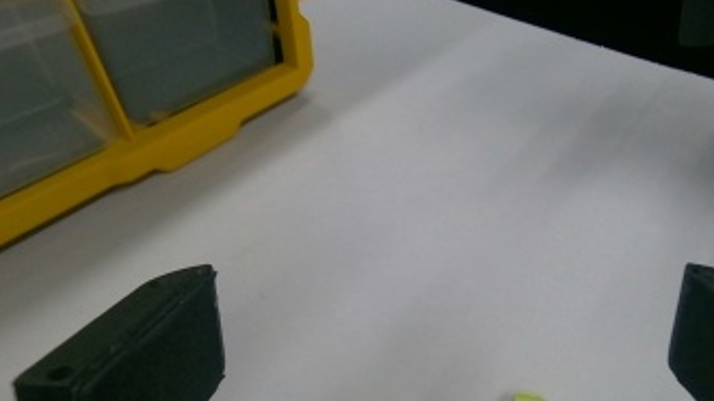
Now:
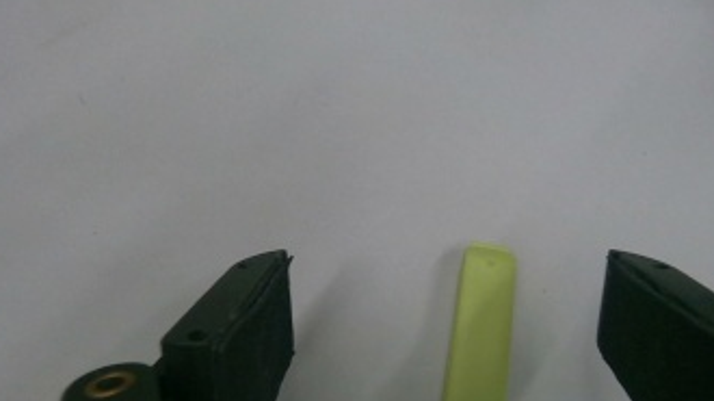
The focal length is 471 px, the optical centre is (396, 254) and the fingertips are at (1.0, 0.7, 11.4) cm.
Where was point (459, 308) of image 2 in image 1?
out of view
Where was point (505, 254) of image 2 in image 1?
[541, 399]
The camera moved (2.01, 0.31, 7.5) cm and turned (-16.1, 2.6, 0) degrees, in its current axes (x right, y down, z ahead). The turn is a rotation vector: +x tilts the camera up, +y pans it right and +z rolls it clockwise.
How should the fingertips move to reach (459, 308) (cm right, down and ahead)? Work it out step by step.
In image 1: out of view, so can't triangulate
Estimated depth ≈ 11.3 cm
Right of the camera = (x - centre x) * depth / focal length = (459 - 396) * 11.3 / 471 = 1.5 cm
Down from the camera = (y - centre y) * depth / focal length = (308 - 254) * 11.3 / 471 = 1.3 cm
From the fingertips = (right, down, depth) - fingertips = (1.5, 1.3, 11.3) - (1.0, 0.7, 11.4) = (0.5, 0.6, -0.1) cm
If I closed now, would that point be between the fingertips? yes
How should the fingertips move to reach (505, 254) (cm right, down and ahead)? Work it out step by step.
In image 1: (541, 399)
Lens distortion: small
With the camera's turn undone = (541, 399) rotated by (16.1, -2.6, 0) degrees = (512, 261)
Parallax in x = 512 - 505 = 7 px, too small to triangulate
Estimated depth ≈ 12.0 cm
Right of the camera = (x - centre x) * depth / focal length = (505 - 396) * 12.0 / 471 = 2.8 cm
Down from the camera = (y - centre y) * depth / focal length = (254 - 254) * 12.0 / 471 = 0.0 cm
From the fingertips = (right, down, depth) - fingertips = (2.8, 0.0, 12.0) - (1.0, 0.7, 11.4) = (1.8, -0.7, 0.6) cm
If I closed now, would that point be between the fingertips? maybe
